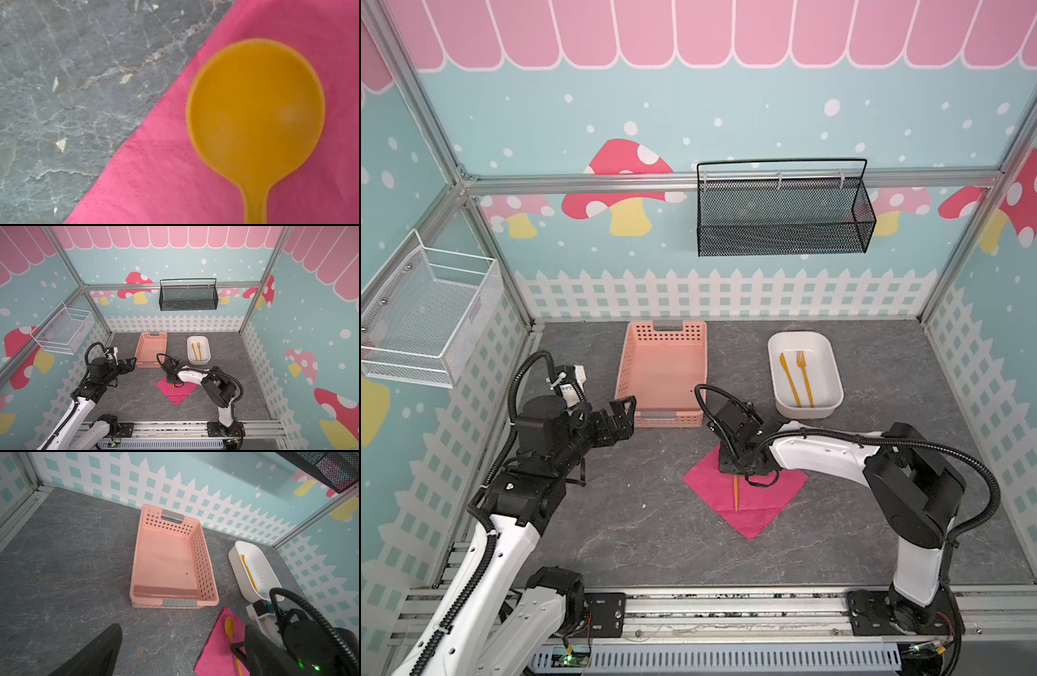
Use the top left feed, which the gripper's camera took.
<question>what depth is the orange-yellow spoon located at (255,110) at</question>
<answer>3.1 in.</answer>
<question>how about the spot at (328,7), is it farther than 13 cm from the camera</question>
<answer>No.</answer>
